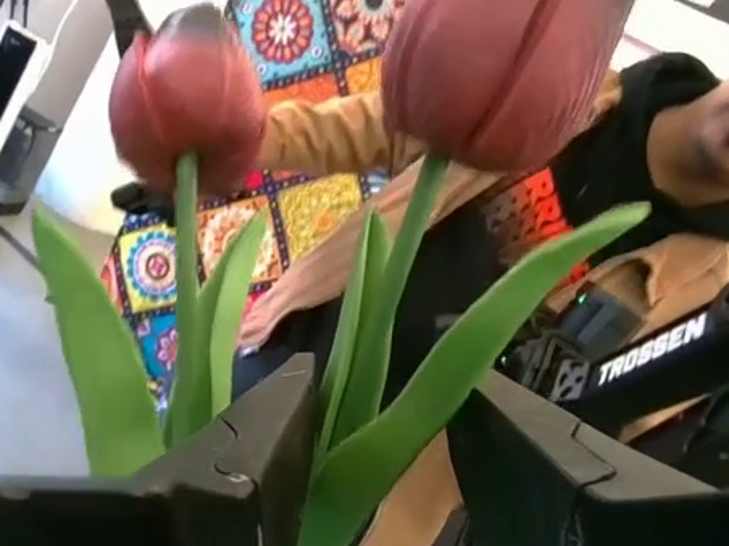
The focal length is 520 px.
Q: Relative to the hand, does the red tulip at 495,62 fall on the left or right?
1: right
2: left
A: 1
Q: Is the gripper pointing at the green leaf at 97,340 tightly enough, meaning within 3 centimeters?
1: Yes
2: No
A: 2
